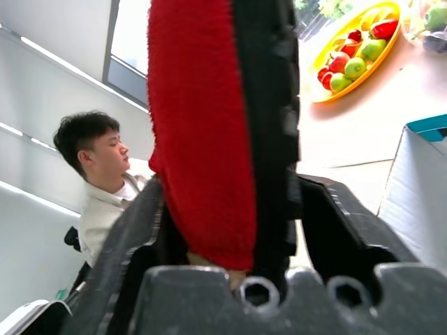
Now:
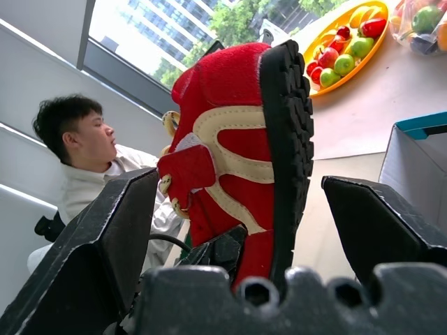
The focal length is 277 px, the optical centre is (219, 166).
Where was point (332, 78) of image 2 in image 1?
[342, 83]
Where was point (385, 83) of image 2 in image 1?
[397, 85]
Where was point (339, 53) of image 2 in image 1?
[350, 57]
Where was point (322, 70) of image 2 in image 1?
[332, 75]
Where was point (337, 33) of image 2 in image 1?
[348, 37]
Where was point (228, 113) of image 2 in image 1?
hidden
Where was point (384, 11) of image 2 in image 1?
[396, 11]
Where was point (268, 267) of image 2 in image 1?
hidden
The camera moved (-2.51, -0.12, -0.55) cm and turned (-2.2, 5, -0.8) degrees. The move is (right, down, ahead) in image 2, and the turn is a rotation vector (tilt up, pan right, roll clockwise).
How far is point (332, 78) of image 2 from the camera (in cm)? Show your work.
Same point in image 1: (342, 83)
Lens distortion: small
With the camera's turn undone = (342, 83) rotated by (2.2, -5, 0.8) degrees = (317, 76)
Disparity in x = 317 − 332 = -15 px
Pixels from centre = 317 − 219 = 98 px
Depth = (focal length × move right − pixels from centre × move ahead) / disparity = (277 × (-2.51) − 98 × (-0.55)) / (-15) = (-695.27 − (-53.9)) / (-15) = -641.37 / (-15) = 42.8 cm
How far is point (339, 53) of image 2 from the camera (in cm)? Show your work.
Same point in image 1: (350, 57)
Lens distortion: small
With the camera's turn undone = (350, 57) rotated by (2.2, -5, 0.8) degrees = (325, 50)
Disparity in x = 325 − 339 = -14 px
Pixels from centre = 325 − 219 = 106 px
Depth = (focal length × move right − pixels from centre × move ahead) / disparity = (277 × (-2.51) − 106 × (-0.55)) / (-14) = (-695.27 − (-58.3)) / (-14) = -636.97 / (-14) = 45.5 cm
